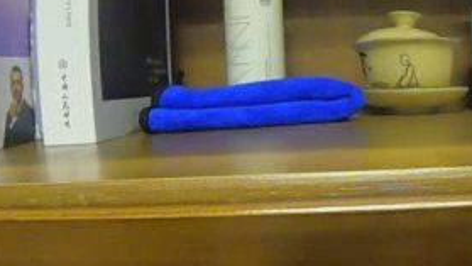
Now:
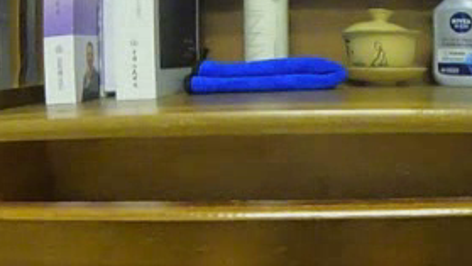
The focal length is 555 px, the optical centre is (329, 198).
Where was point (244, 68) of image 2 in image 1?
[223, 95]
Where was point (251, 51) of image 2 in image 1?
[235, 72]
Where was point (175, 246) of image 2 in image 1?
moved
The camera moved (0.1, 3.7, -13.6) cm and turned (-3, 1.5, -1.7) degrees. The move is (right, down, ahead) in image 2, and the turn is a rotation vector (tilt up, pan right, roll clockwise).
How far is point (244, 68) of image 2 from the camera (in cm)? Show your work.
In image 1: (223, 95)
Lens distortion: too large to triangulate
Estimated depth ≈ 46.4 cm
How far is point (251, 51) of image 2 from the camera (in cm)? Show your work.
In image 1: (235, 72)
Lens distortion: too large to triangulate
Estimated depth ≈ 51.6 cm
